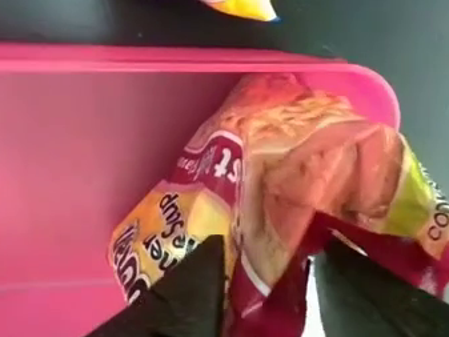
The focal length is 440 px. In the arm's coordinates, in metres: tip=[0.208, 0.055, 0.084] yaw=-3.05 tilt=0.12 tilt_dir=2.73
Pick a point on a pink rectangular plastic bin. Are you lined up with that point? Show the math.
Pink rectangular plastic bin: pixel (15, 159)
Spot straight below the gripper: (280, 258)
Offset right in the picture ~ -0.098 m
Offset up in the picture ~ -0.006 m (measured parallel to the ground, though from here the point appears above the landing spot)
Picture right, in the arm's axes = (cos(yaw), sin(yaw)) = (cos(-3.05), sin(-3.05)) = (-0.996, -0.091)
Picture up, in the arm's axes = (-sin(yaw), cos(yaw)) = (0.091, -0.996)
Move = offset right * picture right + offset up * picture up = -0.098 * (-0.996, -0.091) + (-0.006) * (0.091, -0.996) = (0.097, 0.015) m
Goal = tip + move = (0.208, 0.055) + (0.097, 0.015) = (0.305, 0.070) m
Distance to move = sqrt(0.097**2 + 0.015**2) = 0.098 m
Lined up (within 0.02 m)? 0.098 >= 0.02, so no
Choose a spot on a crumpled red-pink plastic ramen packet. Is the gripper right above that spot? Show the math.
Crumpled red-pink plastic ramen packet: pixel (280, 200)
Spot straight below the gripper: (280, 258)
Offset right in the picture ~ -0.002 m
Offset up in the picture ~ 0.021 m
Picture right, in the arm's axes = (cos(yaw), sin(yaw)) = (cos(-3.05), sin(-3.05)) = (-0.996, -0.091)
Picture up, in the arm's axes = (-sin(yaw), cos(yaw)) = (0.091, -0.996)
Move = offset right * picture right + offset up * picture up = -0.002 * (-0.996, -0.091) + 0.021 * (0.091, -0.996) = (0.004, -0.021) m
Goal = tip + move = (0.208, 0.055) + (0.004, -0.021) = (0.212, 0.034) m
Distance to move = sqrt(0.004**2 + (-0.021)**2) = 0.021 m
Lined up (within 0.02 m)? 0.021 >= 0.02, so no
